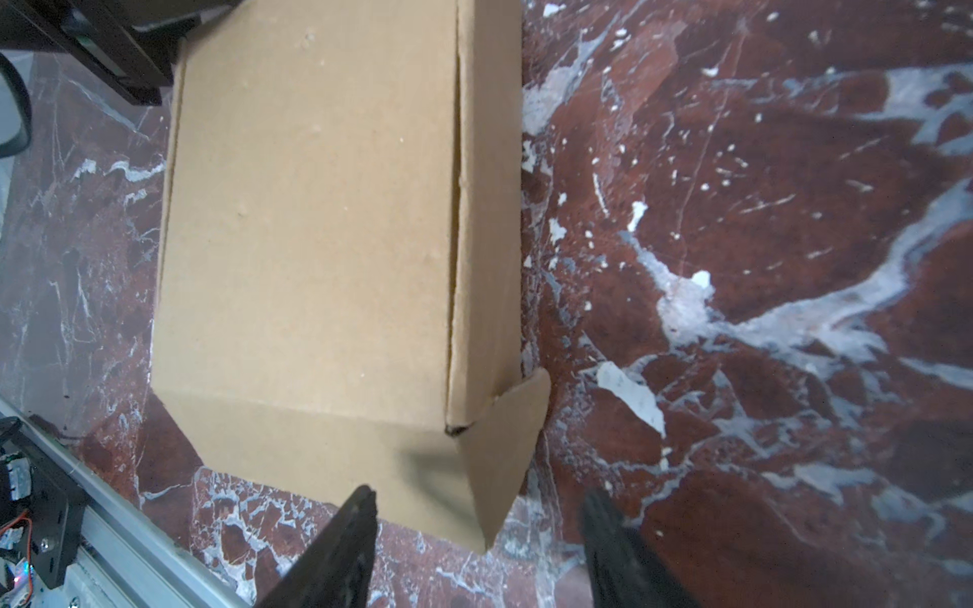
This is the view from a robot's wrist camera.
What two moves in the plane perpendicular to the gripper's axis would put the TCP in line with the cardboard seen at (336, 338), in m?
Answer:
In the tool frame, pointing the fingers straight at the cardboard seen at (336, 338) calls for a shift of 0.04 meters left and 0.03 meters up.
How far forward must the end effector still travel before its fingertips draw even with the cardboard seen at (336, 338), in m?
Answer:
0.03 meters ahead.
